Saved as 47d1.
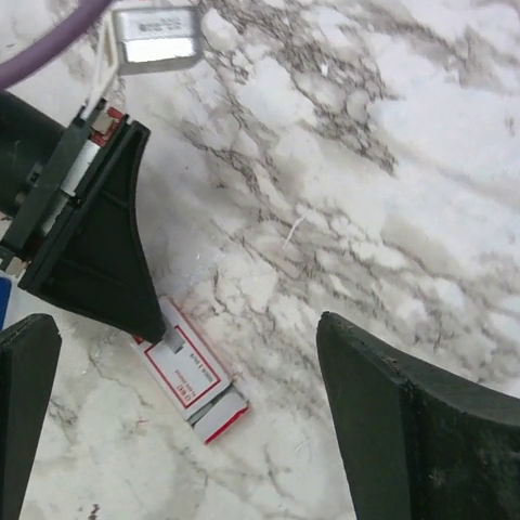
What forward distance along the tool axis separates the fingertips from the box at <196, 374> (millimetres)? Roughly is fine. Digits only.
47

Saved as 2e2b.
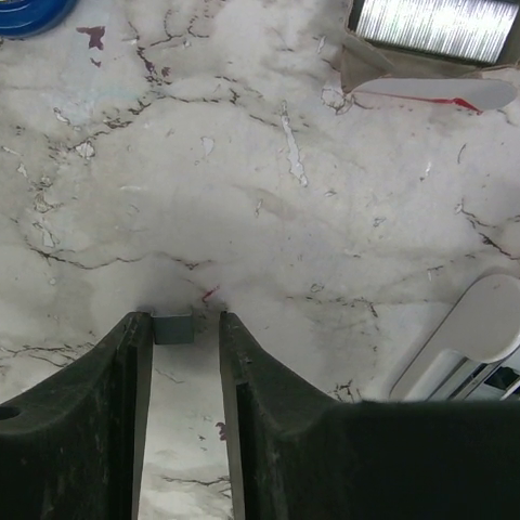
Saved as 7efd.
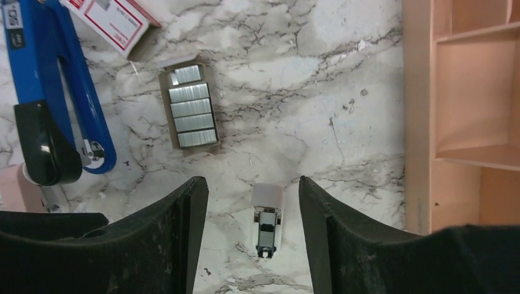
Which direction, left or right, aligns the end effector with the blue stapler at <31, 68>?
left

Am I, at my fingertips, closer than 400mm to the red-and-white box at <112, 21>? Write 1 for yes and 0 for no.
1

